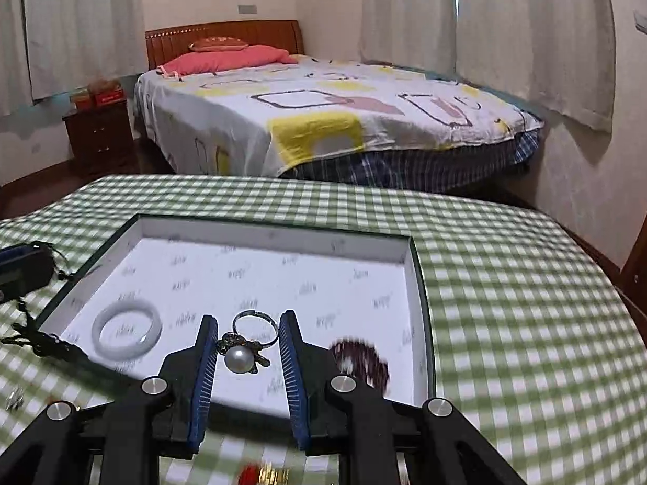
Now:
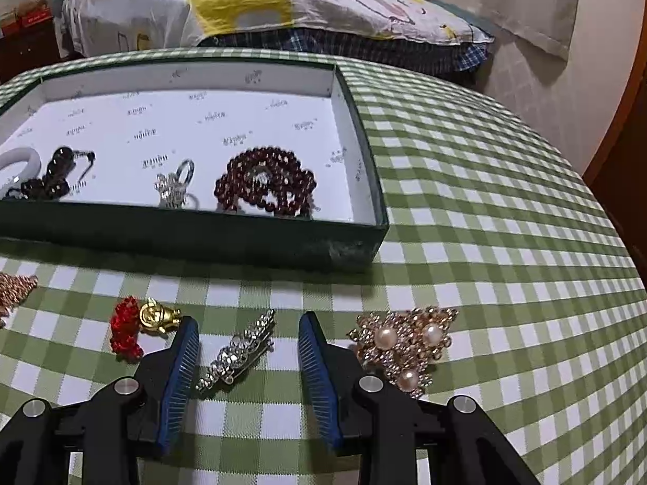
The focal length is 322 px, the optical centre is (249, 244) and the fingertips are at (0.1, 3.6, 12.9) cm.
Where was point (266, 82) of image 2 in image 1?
[349, 249]
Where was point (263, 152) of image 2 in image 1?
[351, 346]
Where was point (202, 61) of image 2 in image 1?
[295, 228]
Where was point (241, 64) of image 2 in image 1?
[329, 233]
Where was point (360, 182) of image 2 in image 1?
[422, 375]
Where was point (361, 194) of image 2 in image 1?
[422, 387]
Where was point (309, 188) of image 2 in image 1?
[384, 382]
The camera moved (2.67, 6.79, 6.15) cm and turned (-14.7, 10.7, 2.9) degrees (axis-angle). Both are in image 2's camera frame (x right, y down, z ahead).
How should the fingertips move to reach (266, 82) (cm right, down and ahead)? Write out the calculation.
Match in image 1: (349, 249)
Lens distortion: too large to triangulate
Estimated depth ≈ 27.5 cm
Right of the camera ≈ 1.6 cm
Down from the camera ≈ -15.2 cm
Offset = (right, down, depth) - fingertips = (1.6, -15.2, 27.5) - (0.1, 3.6, 12.9) = (1.5, -18.8, 14.6) cm
Between the fingers? no
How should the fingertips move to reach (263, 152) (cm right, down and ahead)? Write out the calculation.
Match in image 1: (351, 346)
Lens distortion: too large to triangulate
Estimated depth ≈ 19.3 cm
Right of the camera ≈ 0.9 cm
Down from the camera ≈ -5.7 cm
Offset = (right, down, depth) - fingertips = (0.9, -5.7, 19.3) - (0.1, 3.6, 12.9) = (0.8, -9.3, 6.4) cm
Between the fingers? no
